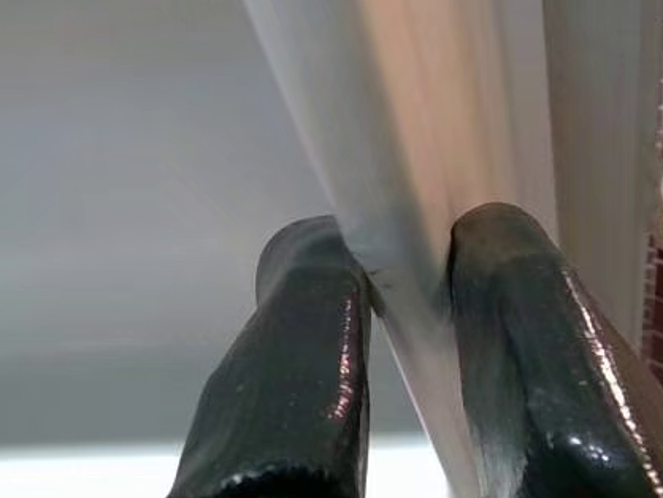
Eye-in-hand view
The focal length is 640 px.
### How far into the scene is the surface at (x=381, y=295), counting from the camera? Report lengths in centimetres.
Roughly 8.8 cm.

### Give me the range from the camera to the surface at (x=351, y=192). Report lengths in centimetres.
Around 7.8 cm.

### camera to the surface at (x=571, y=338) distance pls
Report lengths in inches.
It's about 2.5 in away.

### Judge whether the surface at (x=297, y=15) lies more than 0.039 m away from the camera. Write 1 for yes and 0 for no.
1

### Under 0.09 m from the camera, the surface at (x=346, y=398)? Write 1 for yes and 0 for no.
1

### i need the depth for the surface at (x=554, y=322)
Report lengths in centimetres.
6.4 cm, roughly.

